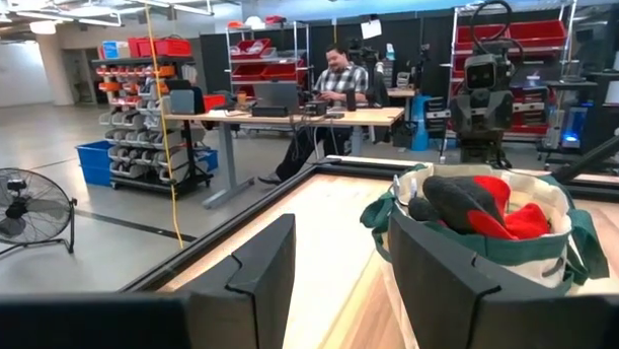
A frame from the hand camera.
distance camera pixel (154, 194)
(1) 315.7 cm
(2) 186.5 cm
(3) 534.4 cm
(1)
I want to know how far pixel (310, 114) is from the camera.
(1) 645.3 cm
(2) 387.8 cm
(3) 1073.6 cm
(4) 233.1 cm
(4)
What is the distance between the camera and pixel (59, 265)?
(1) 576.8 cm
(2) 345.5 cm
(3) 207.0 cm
(3)
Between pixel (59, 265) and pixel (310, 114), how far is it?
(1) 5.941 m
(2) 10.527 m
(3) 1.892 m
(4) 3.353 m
(3)
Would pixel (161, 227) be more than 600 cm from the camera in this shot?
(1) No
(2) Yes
(1)
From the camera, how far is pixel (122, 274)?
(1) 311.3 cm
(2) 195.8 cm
(2)
